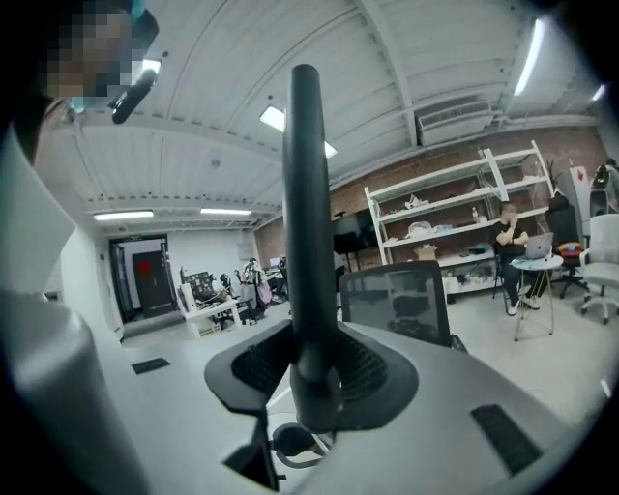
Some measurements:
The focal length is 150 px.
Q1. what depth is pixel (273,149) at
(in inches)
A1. 84.6 inches

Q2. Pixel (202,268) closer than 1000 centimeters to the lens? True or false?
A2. True

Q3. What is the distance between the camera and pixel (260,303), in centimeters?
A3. 227.4 centimeters

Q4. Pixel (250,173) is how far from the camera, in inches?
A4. 105.1 inches

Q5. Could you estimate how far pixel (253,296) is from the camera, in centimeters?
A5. 216.4 centimeters

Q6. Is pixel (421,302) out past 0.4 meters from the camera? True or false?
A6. True

